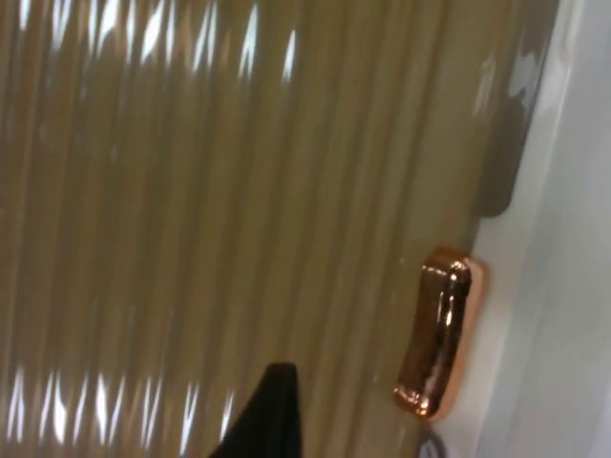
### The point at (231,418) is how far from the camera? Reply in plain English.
Seen from the camera, the point at (231,418) lies at a depth of 176 millimetres.

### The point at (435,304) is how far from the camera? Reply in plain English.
Seen from the camera, the point at (435,304) lies at a depth of 156 millimetres.

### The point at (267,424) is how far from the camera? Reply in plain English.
Seen from the camera, the point at (267,424) lies at a depth of 90 millimetres.

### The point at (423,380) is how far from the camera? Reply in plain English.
Seen from the camera, the point at (423,380) lies at a depth of 159 millimetres.

